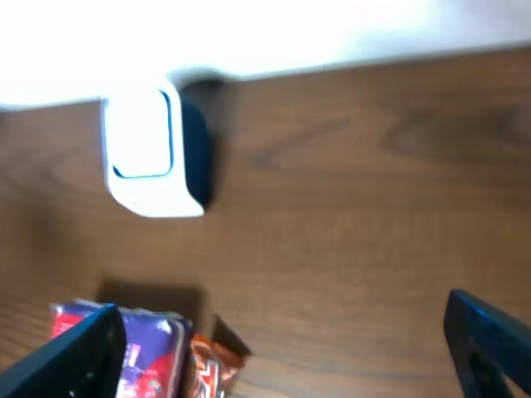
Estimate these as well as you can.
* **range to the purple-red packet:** 311 mm
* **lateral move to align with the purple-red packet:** left: 102 mm
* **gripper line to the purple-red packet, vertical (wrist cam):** down: 164 mm
